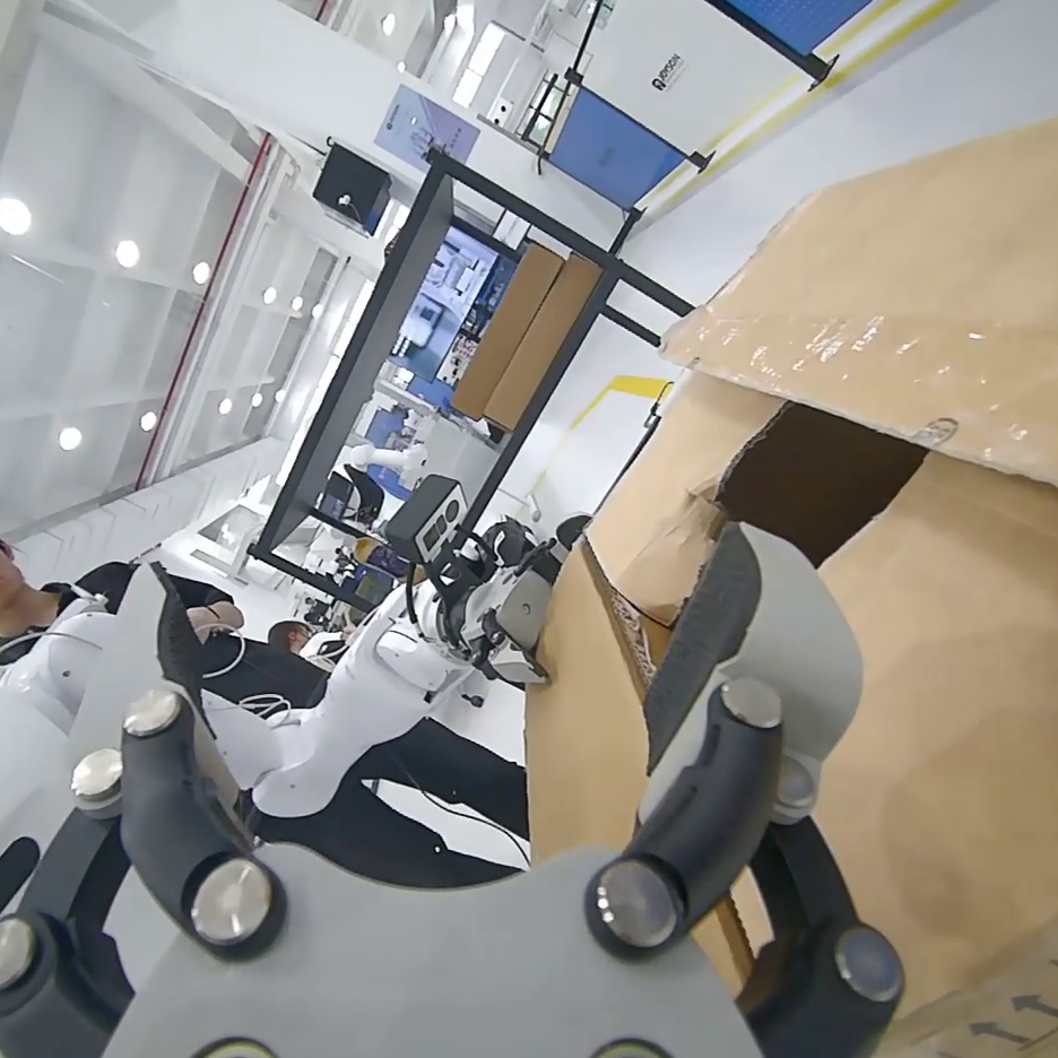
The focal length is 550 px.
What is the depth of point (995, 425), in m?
0.115
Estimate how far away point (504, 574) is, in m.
0.427
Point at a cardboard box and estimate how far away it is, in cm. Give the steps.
Position in the image: (538, 268)
Endpoints: (461, 413), (548, 250)
Apparent size = sqrt((548 - 461)**2 + (413 - 250)**2) = 185 px
Physical size ~ 31.6 cm
Depth = focal length * physical size / apparent size = 550 * 31.6 / 185 = 93.9 cm
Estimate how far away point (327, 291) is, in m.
5.790
